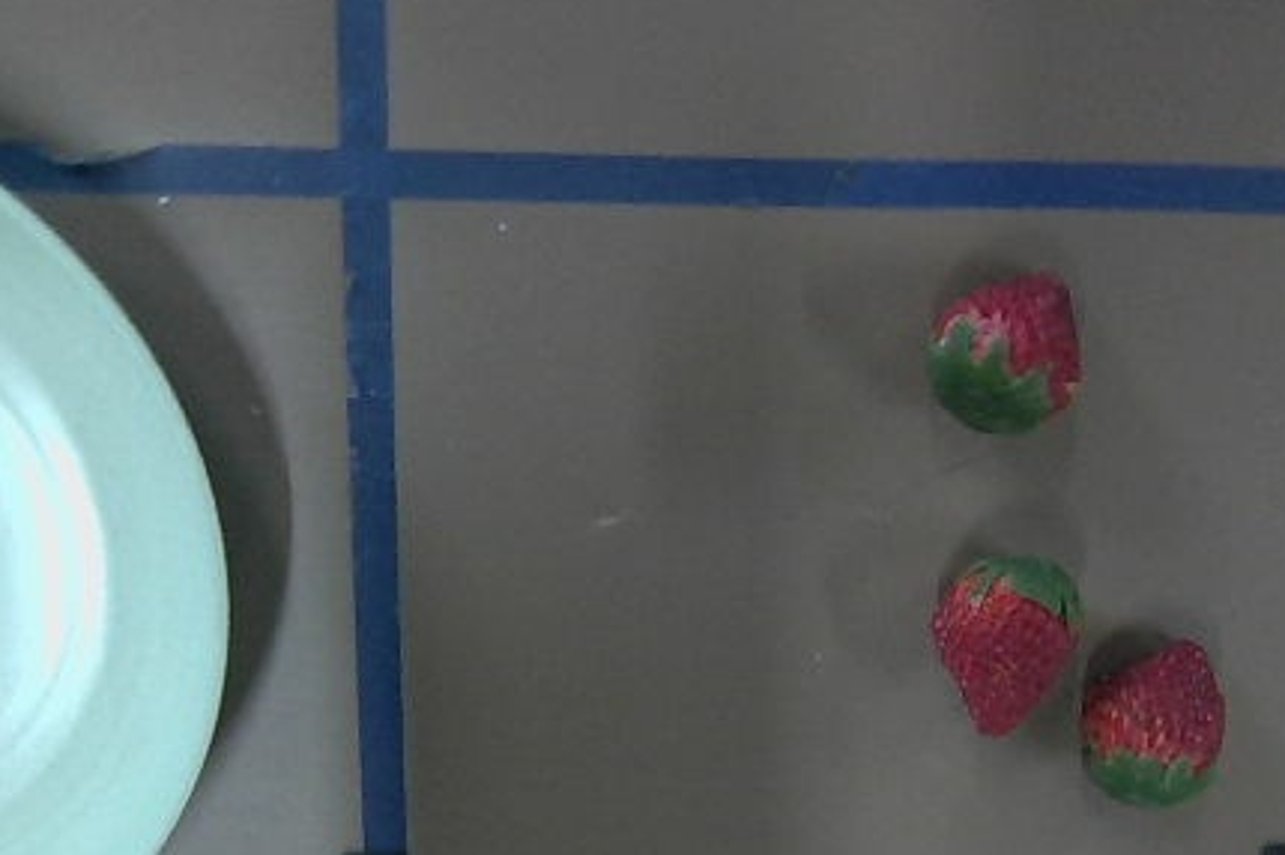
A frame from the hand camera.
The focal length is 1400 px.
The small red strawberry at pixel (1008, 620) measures 3.1 centimetres across.
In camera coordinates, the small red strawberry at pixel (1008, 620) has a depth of 29.8 centimetres.
